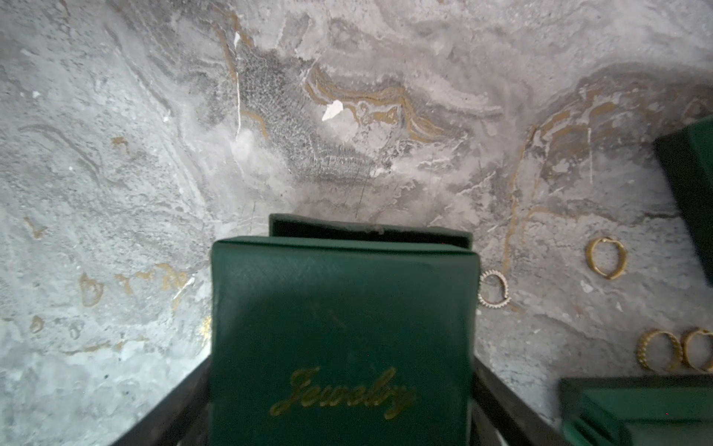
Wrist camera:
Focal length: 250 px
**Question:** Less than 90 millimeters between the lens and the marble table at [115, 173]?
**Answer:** No

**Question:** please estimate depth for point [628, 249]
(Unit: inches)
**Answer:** Around 5.2 inches

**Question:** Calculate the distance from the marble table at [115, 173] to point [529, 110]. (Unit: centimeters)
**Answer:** Around 22.4 centimeters

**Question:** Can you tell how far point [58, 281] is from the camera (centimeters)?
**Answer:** Around 13.3 centimeters

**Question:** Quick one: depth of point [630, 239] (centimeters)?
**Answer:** Around 13.2 centimeters

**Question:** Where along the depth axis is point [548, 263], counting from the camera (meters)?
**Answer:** Around 0.132 meters

